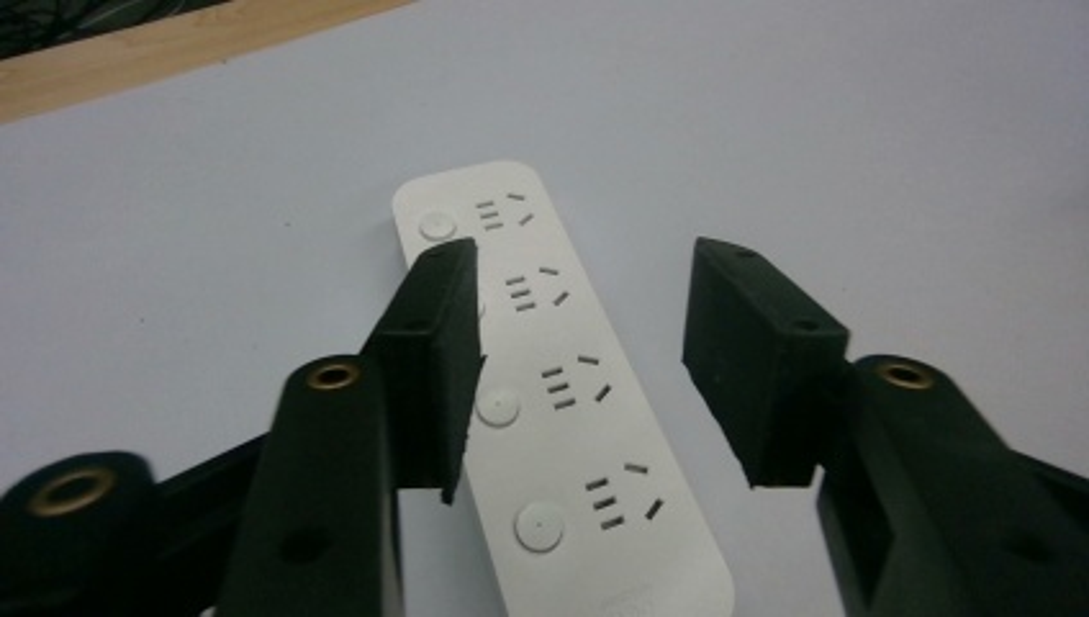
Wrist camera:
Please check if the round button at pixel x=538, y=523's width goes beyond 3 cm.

No.

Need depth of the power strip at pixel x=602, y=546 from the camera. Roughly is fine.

17 cm.

